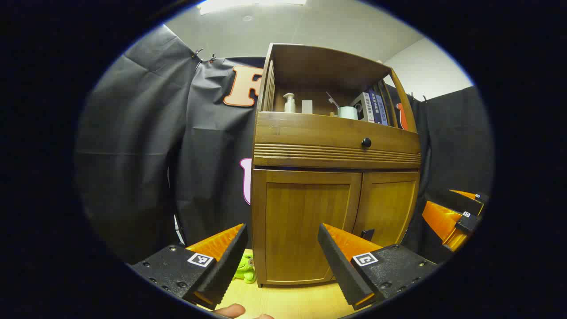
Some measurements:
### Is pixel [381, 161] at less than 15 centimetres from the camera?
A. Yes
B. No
B. No

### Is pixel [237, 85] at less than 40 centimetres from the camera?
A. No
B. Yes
A. No

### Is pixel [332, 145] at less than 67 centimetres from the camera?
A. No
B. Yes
B. Yes

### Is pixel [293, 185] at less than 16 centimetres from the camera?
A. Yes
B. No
B. No

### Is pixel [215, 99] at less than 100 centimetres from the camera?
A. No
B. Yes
B. Yes

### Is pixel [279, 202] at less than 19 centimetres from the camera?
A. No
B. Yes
A. No

